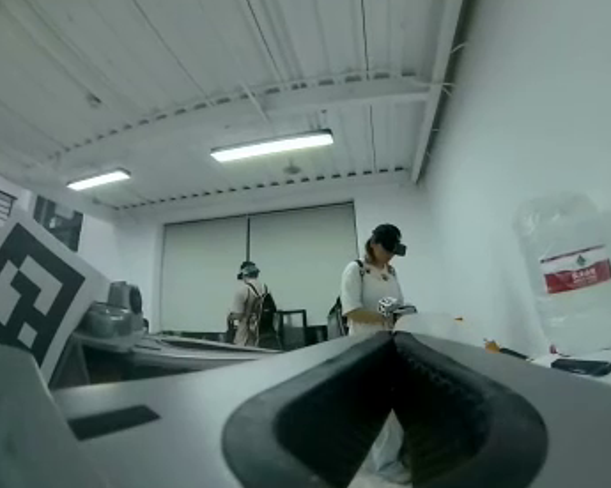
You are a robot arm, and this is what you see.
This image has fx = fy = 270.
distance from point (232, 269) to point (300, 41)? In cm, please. Just about 340.6 centimeters.
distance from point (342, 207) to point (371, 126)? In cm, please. Just about 151.2 centimeters.
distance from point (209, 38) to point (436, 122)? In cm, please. Just about 223.6 centimeters.
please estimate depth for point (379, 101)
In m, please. Point (379, 101) sits about 2.011 meters away.
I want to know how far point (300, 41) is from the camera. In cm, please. I'd estimate 169.7 centimeters.
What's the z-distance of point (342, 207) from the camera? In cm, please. Depth: 399.1 centimeters.
